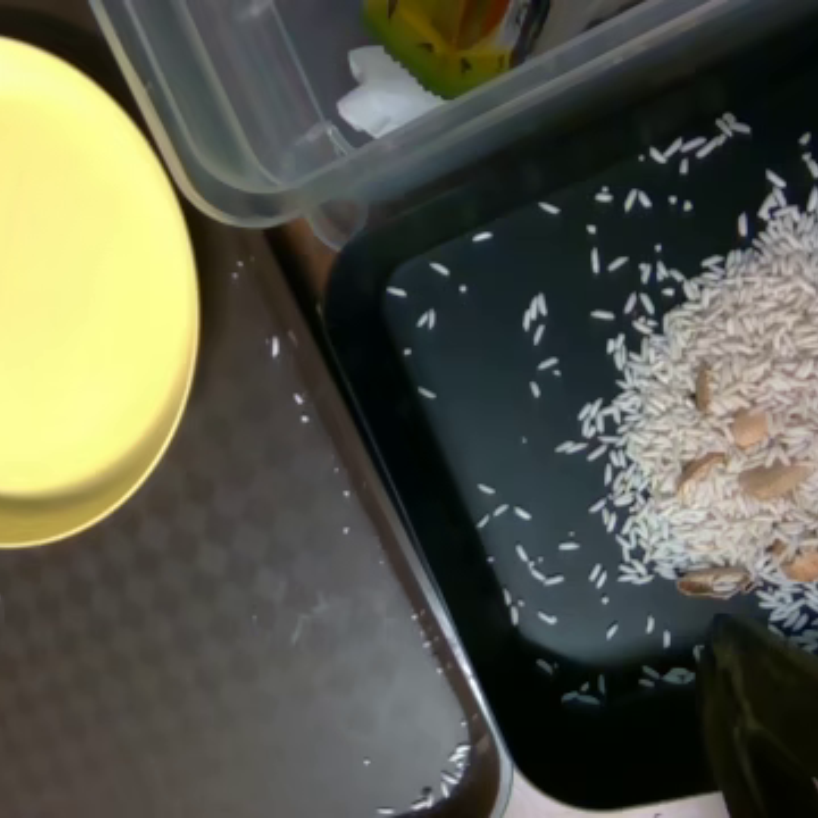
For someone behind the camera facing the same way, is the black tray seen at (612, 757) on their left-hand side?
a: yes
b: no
b
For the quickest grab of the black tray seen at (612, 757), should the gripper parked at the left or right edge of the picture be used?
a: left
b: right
b
